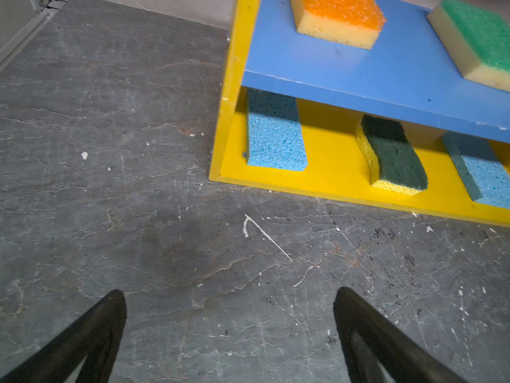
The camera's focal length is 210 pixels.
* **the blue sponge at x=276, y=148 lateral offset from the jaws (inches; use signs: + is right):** 2
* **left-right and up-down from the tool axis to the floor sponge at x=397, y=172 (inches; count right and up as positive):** (9, -1)
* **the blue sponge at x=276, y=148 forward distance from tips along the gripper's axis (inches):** 8
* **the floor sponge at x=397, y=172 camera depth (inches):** 11
